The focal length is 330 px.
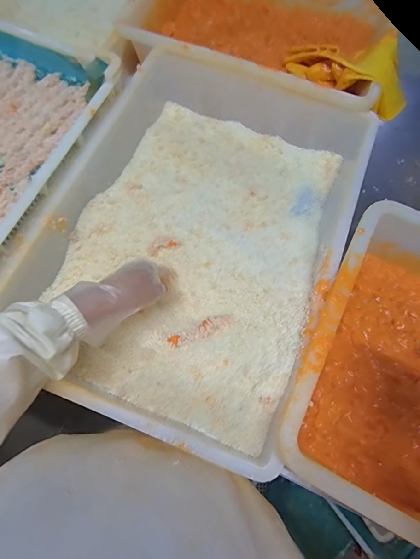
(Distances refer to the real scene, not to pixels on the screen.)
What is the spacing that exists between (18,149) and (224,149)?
366 millimetres

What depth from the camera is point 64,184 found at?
0.48m

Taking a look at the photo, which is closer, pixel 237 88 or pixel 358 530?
pixel 237 88

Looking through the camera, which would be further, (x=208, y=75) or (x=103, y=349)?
(x=208, y=75)

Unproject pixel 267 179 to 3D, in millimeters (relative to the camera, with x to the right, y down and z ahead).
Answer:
(110, -192, 627)

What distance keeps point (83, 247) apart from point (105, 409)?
10.89 inches

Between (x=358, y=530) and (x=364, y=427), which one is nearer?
(x=364, y=427)

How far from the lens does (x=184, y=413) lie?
1.446 feet

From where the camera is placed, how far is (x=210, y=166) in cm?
62.9

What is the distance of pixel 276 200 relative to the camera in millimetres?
634

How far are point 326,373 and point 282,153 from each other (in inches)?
17.08

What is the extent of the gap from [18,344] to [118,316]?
0.378 ft

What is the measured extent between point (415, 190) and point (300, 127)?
0.27 meters

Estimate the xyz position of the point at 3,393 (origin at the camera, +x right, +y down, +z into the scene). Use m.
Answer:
(-0.194, 0.108, 0.308)

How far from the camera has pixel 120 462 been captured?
0.31 meters

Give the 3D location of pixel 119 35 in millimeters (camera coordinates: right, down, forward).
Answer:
(-170, -461, 618)

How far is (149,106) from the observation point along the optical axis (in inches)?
26.08

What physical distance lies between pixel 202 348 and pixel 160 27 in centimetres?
68.5

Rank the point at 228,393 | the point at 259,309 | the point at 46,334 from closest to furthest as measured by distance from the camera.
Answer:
1. the point at 46,334
2. the point at 228,393
3. the point at 259,309

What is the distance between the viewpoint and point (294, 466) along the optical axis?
0.35 meters

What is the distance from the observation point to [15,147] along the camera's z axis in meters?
0.49

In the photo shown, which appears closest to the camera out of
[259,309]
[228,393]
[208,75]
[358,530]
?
[228,393]

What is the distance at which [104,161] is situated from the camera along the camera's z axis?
57.3 cm
